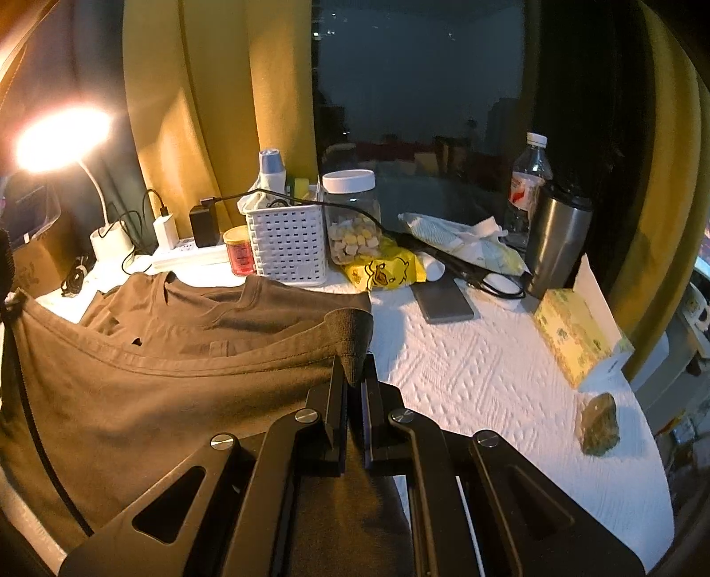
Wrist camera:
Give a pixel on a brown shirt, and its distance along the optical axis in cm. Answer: (132, 390), 20.2 centimetres
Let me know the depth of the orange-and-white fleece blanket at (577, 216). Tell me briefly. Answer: I don't see an orange-and-white fleece blanket.
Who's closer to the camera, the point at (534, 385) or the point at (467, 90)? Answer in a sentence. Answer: Of the point at (534, 385) and the point at (467, 90), the lower depth value goes to the point at (534, 385).
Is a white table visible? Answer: yes
